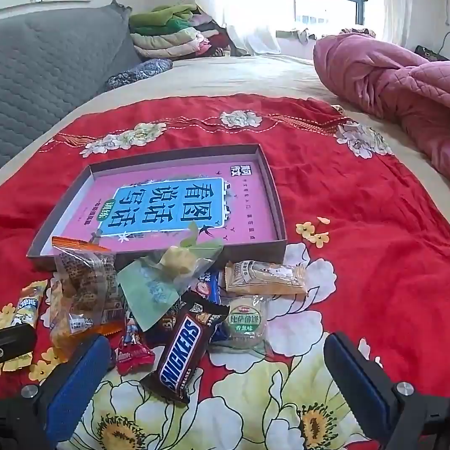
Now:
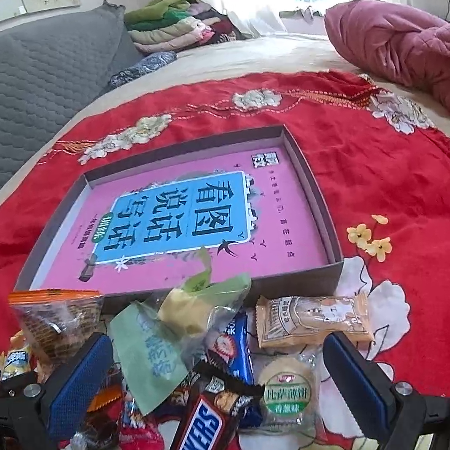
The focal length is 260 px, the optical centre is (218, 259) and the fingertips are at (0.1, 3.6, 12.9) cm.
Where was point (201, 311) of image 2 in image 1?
[189, 260]
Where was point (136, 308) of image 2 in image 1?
[139, 264]
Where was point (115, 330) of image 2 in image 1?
[121, 279]
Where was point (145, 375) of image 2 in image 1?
[147, 303]
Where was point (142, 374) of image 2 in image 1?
[144, 303]
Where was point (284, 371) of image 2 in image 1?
[242, 305]
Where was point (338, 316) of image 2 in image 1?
[280, 274]
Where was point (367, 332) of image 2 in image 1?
[302, 287]
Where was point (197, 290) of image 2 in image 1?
[187, 247]
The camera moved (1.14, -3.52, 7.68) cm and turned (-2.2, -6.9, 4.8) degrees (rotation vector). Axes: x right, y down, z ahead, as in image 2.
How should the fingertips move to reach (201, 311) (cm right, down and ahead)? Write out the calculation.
Same point in image 1: (189, 260)
Lens distortion: small
With the camera's turn undone = (189, 260) rotated by (2.2, 6.9, -4.8) degrees = (220, 251)
Disparity in y = 251 - 311 = -60 px
Pixels from centre = 251 - 259 = -8 px
Depth = (focal length · move down - pixels from centre · move ahead) / disparity = (260 · (-3.52) - (-8) · 7.68) / (-60) = (-915.2 - (-61.44)) / (-60) = -853.76 / (-60) = 14.2 cm
Right of the camera = (x - centre x) · depth / focal length = (201 - 218) · 14.2 / 260 = -0.9 cm
Down from the camera = (y - centre y) · depth / focal length = (311 - 259) · 14.2 / 260 = 2.8 cm
Offset = (right, down, depth) - fingertips = (-0.9, 2.8, 14.2) - (0.1, 3.6, 12.9) = (-1.0, -0.8, 1.3) cm
Is that point where the fingertips would close? maybe
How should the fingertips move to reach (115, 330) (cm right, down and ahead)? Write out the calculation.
Same point in image 1: (121, 279)
Lens distortion: too large to triangulate
Depth by eye ≈ 17.0 cm
Right of the camera ≈ -7.4 cm
Down from the camera ≈ 5.1 cm
Offset = (right, down, depth) - fingertips = (-7.4, 5.1, 17.0) - (0.1, 3.6, 12.9) = (-7.5, 1.5, 4.1) cm
Is that point where the fingertips would close? no
